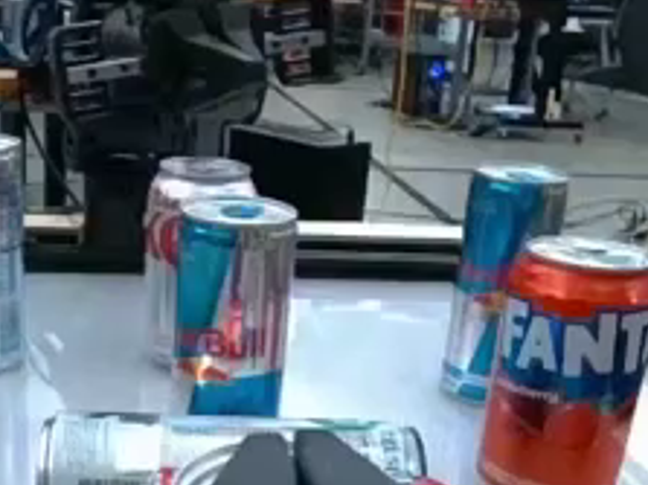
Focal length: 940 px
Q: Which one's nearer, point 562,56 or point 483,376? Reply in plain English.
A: Point 483,376 is in front.
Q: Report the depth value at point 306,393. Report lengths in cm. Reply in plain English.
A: It's about 56 centimetres away.
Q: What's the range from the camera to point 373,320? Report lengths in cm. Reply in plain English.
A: Maybe 71 centimetres.
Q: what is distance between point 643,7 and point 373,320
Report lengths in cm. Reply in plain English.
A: Looks like 432 centimetres.
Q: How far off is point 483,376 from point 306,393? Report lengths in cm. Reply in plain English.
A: About 10 centimetres, straight-line.
